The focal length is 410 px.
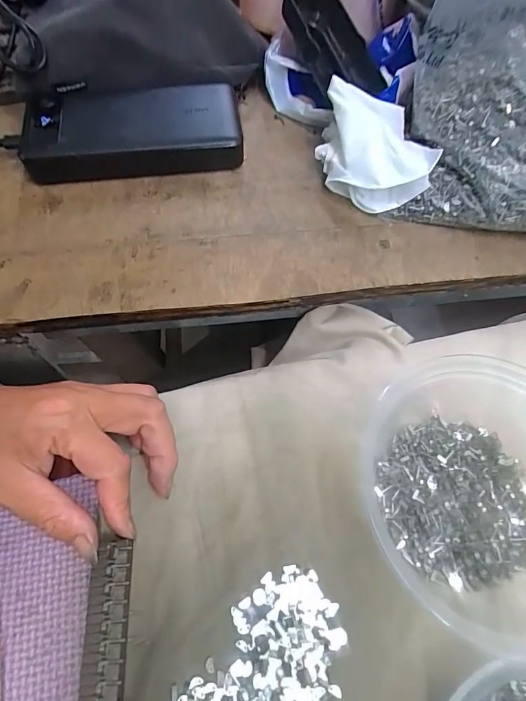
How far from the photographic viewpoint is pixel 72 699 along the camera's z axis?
0.193 metres

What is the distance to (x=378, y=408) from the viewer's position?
25.9cm

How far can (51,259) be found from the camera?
0.890ft

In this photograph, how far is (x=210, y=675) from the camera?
19.5 centimetres

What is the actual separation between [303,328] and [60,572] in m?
0.218

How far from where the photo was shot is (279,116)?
0.337 m

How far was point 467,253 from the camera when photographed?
279 mm

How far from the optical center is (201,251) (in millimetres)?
278

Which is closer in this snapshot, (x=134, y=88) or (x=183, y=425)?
(x=183, y=425)

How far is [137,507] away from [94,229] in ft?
0.617

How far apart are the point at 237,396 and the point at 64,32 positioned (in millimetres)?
292

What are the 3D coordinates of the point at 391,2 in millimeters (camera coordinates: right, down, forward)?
(102, -277, 325)

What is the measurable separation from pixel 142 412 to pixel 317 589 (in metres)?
0.130

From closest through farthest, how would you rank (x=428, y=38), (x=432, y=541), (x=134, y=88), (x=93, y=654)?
(x=93, y=654), (x=432, y=541), (x=428, y=38), (x=134, y=88)

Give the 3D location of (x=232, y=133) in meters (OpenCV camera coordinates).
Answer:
(-0.022, -0.156, 0.294)

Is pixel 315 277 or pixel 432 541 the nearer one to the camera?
pixel 432 541

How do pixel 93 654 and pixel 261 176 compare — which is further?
pixel 261 176

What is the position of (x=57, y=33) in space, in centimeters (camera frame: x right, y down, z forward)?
(-15.0, -23.1, 29.7)

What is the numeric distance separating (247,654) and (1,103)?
439 millimetres

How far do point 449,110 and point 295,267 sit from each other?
143 mm

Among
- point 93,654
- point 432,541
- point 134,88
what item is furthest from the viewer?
point 134,88

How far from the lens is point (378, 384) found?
0.267 m

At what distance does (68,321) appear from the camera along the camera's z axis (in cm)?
25.8
